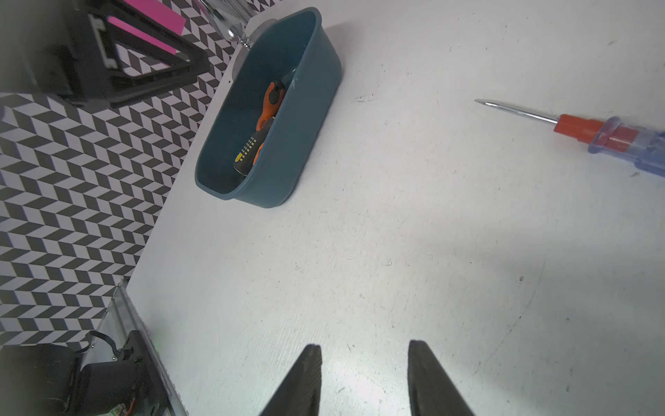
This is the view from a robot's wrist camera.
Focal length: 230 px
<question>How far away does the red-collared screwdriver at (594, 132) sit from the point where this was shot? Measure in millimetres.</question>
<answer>140 millimetres</answer>
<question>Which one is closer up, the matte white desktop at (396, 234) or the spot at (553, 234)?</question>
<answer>the spot at (553, 234)</answer>
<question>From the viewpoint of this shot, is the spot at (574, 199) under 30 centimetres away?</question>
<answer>yes</answer>
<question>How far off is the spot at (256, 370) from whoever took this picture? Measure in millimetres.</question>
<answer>243 millimetres</answer>
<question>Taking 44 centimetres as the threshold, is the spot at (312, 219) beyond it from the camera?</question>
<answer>no</answer>
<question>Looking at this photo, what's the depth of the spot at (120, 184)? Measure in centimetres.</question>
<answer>49 centimetres</answer>
